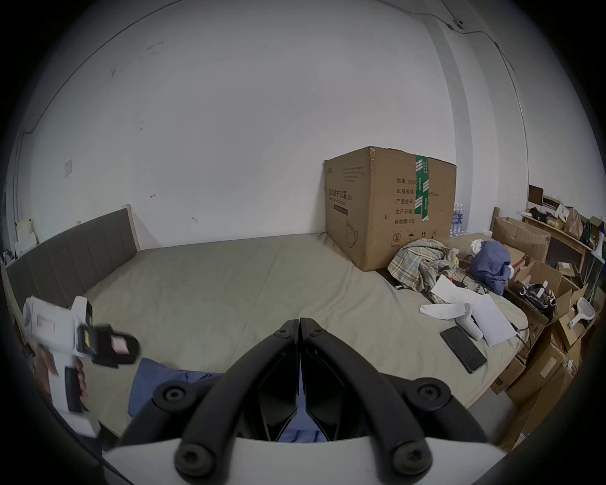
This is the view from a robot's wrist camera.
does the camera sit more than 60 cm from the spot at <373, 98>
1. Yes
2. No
1

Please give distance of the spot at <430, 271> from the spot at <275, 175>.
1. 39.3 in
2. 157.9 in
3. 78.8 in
1

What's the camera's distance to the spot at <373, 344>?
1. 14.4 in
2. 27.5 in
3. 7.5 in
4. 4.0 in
1

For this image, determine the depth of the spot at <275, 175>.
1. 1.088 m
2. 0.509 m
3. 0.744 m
1

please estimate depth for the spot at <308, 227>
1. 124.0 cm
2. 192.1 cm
1

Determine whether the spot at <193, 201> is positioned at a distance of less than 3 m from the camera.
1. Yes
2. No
1

